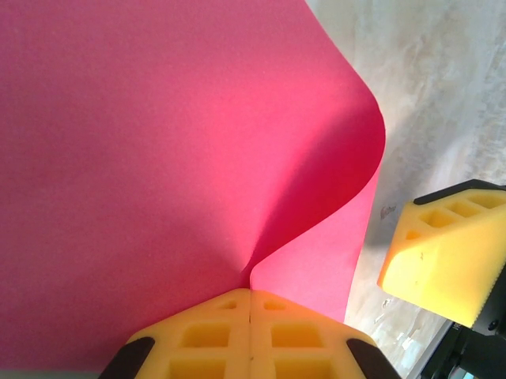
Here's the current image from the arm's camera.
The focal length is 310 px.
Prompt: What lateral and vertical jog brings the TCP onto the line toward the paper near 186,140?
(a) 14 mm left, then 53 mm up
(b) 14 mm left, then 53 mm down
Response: (a) 14 mm left, then 53 mm up

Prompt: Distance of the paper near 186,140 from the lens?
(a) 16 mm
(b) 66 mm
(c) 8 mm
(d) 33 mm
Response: (b) 66 mm

